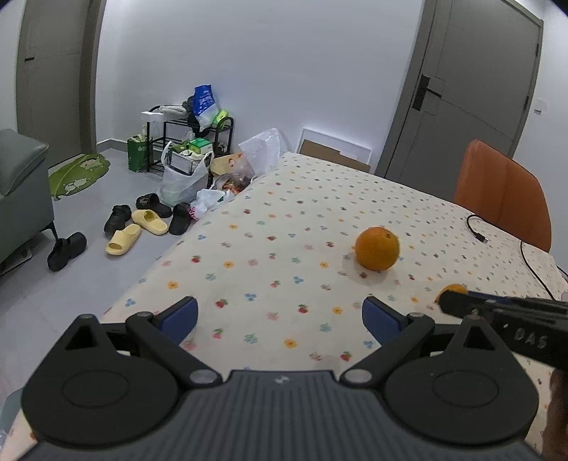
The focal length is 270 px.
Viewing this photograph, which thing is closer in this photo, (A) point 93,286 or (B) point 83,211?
(A) point 93,286

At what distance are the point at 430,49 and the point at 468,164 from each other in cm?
120.3

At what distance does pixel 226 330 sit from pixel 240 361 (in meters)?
0.023

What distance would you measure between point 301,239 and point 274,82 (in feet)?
5.128

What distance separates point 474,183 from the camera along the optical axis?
467mm

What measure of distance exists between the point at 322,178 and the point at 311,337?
279 millimetres

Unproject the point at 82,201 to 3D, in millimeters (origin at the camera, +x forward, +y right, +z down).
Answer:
(1390, -1341, -237)

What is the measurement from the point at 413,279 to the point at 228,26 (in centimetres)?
186.0

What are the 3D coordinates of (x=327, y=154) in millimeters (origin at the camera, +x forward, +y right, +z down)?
(1563, 279, -510)

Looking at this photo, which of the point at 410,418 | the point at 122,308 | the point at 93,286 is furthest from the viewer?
the point at 93,286

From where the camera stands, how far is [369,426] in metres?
0.042

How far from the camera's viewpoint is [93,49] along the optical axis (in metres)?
1.345

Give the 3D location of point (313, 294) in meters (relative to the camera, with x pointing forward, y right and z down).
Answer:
(0.195, 0.024, 0.044)

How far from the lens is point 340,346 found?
0.524 ft

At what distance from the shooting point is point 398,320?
0.098 metres

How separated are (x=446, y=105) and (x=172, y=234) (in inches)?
69.77

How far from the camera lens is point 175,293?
166 millimetres

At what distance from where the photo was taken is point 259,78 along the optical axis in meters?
1.473

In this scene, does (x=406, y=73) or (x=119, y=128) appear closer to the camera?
(x=406, y=73)

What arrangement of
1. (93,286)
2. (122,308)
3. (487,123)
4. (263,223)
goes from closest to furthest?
(122,308) < (263,223) < (93,286) < (487,123)

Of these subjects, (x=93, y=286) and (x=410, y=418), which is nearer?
(x=410, y=418)

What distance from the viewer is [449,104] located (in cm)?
120.9

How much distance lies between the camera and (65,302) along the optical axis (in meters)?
0.826
